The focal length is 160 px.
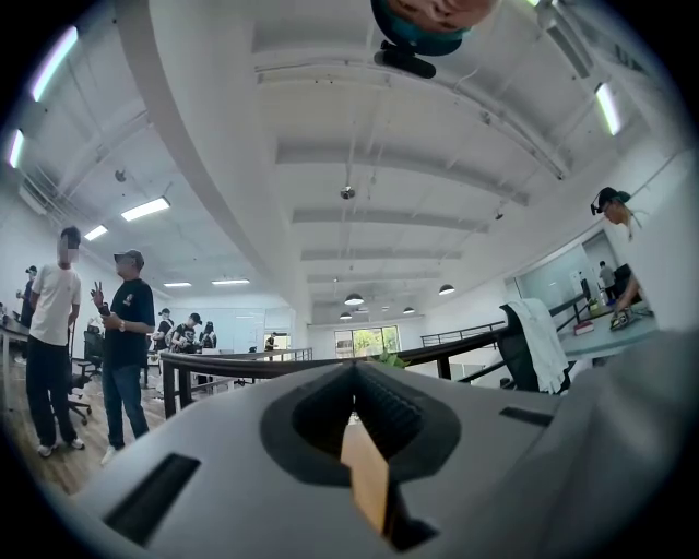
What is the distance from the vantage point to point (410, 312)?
19.772ft

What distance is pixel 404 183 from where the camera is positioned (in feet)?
8.774

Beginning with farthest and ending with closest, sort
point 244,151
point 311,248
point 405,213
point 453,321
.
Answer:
point 453,321, point 311,248, point 405,213, point 244,151

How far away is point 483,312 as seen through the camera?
4254mm

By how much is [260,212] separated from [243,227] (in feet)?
1.759

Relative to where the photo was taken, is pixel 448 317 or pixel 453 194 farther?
pixel 448 317

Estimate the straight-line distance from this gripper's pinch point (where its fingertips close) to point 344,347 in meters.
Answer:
5.724

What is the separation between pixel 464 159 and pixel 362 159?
1.789m

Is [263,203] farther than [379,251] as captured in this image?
No

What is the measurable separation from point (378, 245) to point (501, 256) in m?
3.696

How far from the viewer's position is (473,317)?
4494 millimetres

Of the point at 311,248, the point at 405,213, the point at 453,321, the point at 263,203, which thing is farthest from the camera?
the point at 453,321

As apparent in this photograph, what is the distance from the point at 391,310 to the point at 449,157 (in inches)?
198.61

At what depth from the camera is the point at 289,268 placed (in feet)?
11.388

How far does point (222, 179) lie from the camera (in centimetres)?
101.6

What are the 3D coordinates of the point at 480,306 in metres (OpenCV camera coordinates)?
(4.183, 0.857, 4.397)

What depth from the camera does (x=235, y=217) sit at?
1.304 metres

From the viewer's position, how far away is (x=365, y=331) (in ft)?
18.569

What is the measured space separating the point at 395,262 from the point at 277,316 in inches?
153.11

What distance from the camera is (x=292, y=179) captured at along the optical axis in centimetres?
239.8

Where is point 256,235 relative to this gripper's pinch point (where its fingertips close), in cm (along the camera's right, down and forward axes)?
(-110.4, -58.0, 167.8)

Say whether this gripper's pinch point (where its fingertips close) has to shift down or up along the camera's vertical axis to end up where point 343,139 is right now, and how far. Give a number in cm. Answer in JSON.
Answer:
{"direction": "up", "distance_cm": 200.9}

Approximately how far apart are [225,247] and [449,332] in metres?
7.331

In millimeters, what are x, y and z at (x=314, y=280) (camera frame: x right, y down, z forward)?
(-1073, 22, 5113)

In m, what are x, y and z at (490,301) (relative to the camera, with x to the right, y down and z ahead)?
(4.381, 0.694, 4.123)

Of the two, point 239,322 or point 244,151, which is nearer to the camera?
point 244,151

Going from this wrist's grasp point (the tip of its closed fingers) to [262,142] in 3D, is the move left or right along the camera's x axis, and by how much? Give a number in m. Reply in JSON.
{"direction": "left", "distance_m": 1.090}
